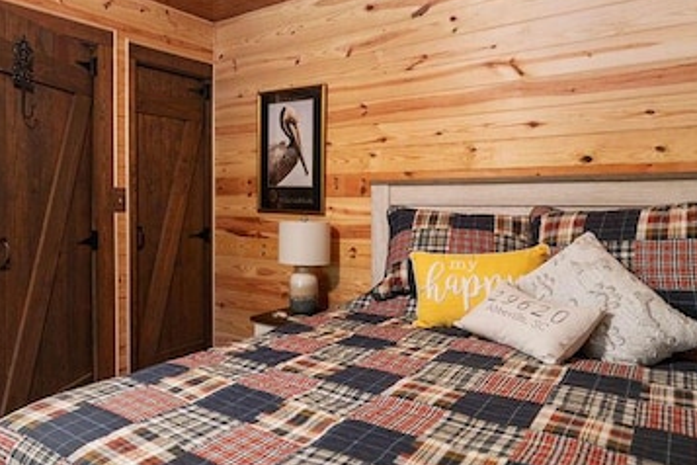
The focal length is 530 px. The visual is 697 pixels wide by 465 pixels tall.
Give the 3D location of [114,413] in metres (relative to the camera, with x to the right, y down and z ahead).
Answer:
(-0.52, 0.40, 1.12)

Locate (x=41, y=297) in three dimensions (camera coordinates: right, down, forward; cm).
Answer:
(-156, 34, 247)

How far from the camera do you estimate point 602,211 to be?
223cm

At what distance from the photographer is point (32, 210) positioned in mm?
2419

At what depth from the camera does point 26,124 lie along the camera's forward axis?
92.2 inches

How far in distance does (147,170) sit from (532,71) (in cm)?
217

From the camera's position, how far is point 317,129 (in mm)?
3192

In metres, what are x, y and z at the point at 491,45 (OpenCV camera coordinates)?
(0.67, -0.92, 2.73)

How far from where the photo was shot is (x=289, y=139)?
3283 millimetres

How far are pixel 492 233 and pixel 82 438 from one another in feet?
5.76

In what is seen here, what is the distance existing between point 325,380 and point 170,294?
7.20 feet

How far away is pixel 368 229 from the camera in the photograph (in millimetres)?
3095

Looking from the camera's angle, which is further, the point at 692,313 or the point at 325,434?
the point at 692,313

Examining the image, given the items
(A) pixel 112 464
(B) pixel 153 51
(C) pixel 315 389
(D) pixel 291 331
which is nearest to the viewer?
(A) pixel 112 464

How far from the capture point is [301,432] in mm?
1109

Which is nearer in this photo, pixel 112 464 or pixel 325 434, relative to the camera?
pixel 112 464

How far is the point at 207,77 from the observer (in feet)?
11.5

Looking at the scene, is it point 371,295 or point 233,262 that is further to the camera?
point 233,262

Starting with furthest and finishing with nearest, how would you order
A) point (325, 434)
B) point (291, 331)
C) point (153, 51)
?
point (153, 51), point (291, 331), point (325, 434)

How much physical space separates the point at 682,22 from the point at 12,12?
2.94 m

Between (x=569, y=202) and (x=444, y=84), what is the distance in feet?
2.74

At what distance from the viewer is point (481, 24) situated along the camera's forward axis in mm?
2741

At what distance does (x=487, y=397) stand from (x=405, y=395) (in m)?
0.19
